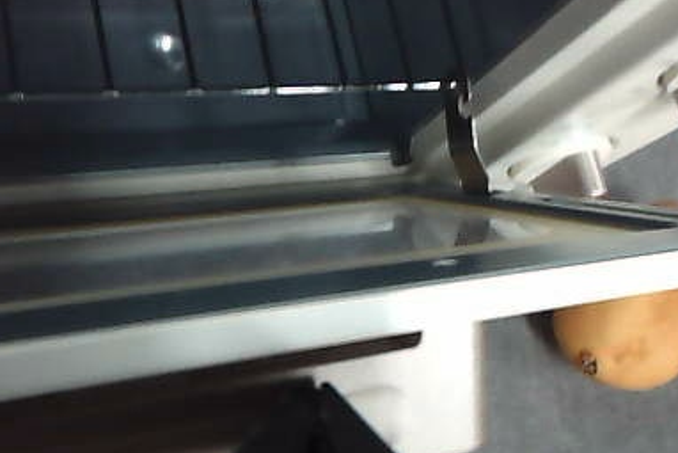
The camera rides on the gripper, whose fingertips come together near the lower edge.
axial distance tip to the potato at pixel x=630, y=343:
17.8 centimetres
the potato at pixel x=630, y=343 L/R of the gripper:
right
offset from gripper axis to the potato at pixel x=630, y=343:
12.4 centimetres to the right, 7.5 centimetres down
